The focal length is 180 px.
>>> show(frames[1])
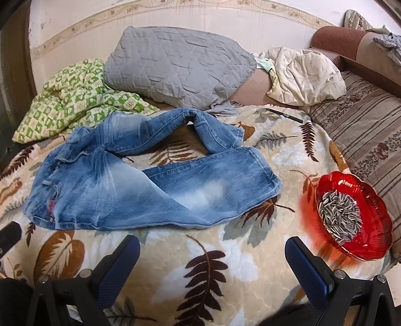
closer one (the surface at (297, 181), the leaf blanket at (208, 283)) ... the leaf blanket at (208, 283)
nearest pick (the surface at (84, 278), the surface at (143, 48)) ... the surface at (84, 278)
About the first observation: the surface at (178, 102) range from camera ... 22.6 inches
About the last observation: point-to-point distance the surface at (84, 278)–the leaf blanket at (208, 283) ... 7.1 inches
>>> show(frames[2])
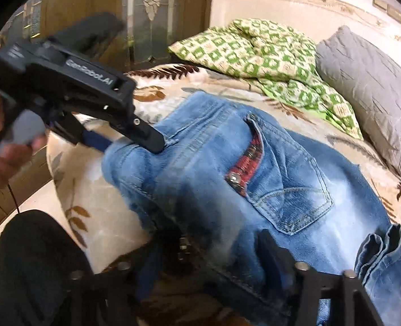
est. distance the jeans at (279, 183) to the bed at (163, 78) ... 17.8 inches
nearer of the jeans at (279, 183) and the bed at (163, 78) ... the jeans
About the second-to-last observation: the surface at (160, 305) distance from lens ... 6.5 inches
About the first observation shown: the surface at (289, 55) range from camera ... 24.2 inches
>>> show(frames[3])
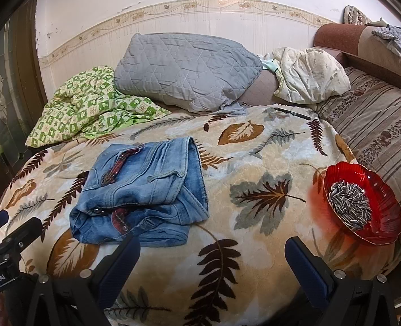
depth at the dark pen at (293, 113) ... 23.5 inches
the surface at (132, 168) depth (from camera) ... 11.0 inches
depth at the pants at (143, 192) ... 8.3 inches
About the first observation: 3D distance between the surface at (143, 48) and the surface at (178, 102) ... 12.1 inches
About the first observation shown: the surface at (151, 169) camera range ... 13.8 inches
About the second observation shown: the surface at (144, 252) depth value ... 3.1 inches
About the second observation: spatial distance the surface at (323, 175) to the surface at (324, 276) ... 5.3 inches
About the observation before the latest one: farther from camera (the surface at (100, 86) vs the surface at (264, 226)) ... the surface at (264, 226)
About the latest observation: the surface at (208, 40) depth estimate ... 23.3 inches
